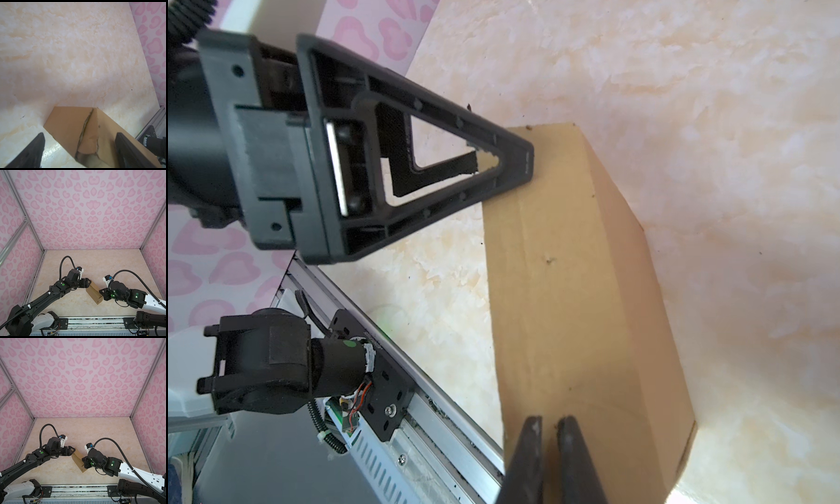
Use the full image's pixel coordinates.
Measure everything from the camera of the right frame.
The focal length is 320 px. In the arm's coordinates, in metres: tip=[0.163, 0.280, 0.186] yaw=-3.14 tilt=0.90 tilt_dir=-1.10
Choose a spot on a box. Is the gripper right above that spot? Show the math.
Box: at (564, 289)
Going straight down, the gripper lands at: (660, 390)
Error right in the picture ≈ -0.001 m
Error up in the picture ≈ 0.045 m
Picture right, in the arm's axes = (cos(yaw), sin(yaw)) = (cos(-3.14), sin(-3.14)) = (-1.000, -0.002)
Picture up, in the arm's axes = (-sin(yaw), cos(yaw)) = (0.002, -1.000)
Move = error right × picture right + error up × picture up = -0.001 × (-1.000, -0.002) + 0.045 × (0.002, -1.000) = (0.001, -0.045) m
Goal = tip + move = (0.163, 0.280) + (0.001, -0.045) = (0.164, 0.235) m
Distance to move = √(0.001² + (-0.045)²) = 0.045 m
Lined up (within 0.02 m)? 0.045 ≥ 0.02, so no
